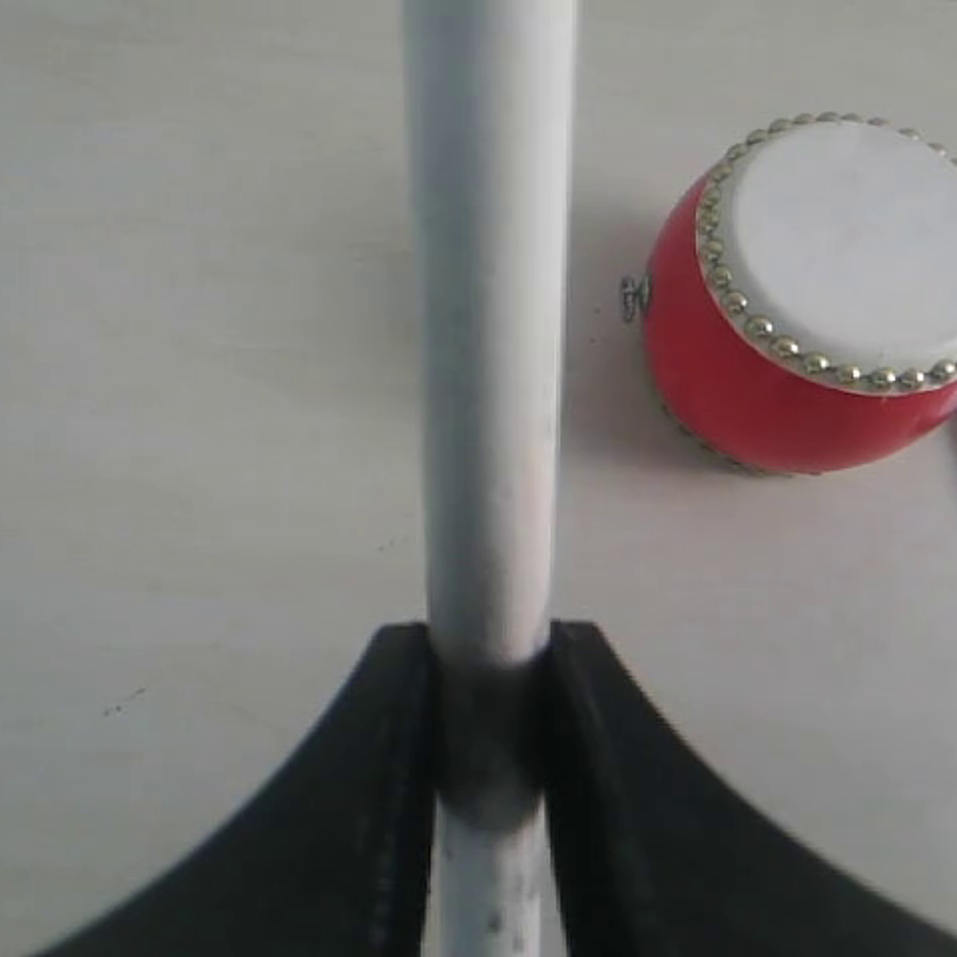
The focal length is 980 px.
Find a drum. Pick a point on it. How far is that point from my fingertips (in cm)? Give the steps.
Where the fingertips would meet: at (489, 695), depth ≈ 12.0 cm
Drum: at (828, 290), depth ≈ 35.5 cm
Forward = object depth - fingertip depth = 35.5 - 12.0 = 23.5 cm
Right of the fingertips ≈ 12.5 cm
Down from the fingertips ≈ -8.4 cm
Distance = √(forward² + right² + down²) = √(23.5² + 12.5² + (-8.4)²) = 27.9 cm
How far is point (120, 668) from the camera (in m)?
0.39
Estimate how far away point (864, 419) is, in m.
0.36
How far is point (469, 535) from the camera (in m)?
0.10
